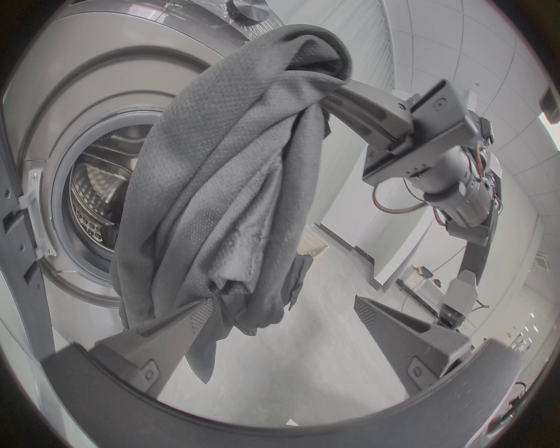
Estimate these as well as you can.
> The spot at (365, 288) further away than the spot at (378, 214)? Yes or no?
no
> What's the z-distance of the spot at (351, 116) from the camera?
0.3 feet
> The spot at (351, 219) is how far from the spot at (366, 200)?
1.3 feet
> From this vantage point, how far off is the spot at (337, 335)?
2.4 feet
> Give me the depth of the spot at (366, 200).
7.0 feet
